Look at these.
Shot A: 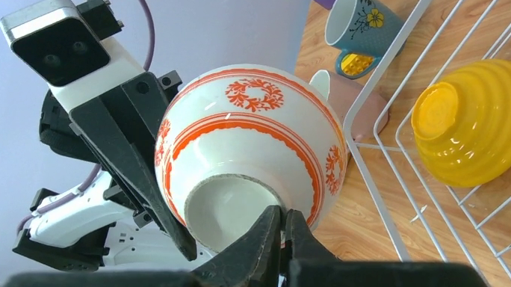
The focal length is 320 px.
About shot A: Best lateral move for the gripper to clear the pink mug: left.
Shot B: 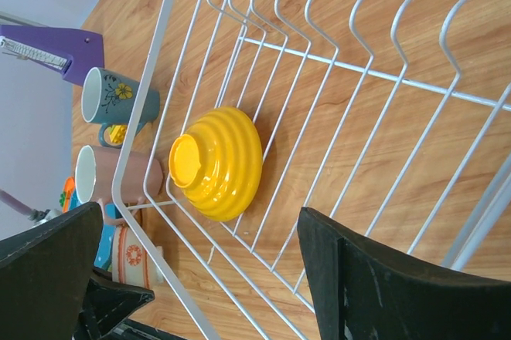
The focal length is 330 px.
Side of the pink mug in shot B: left.
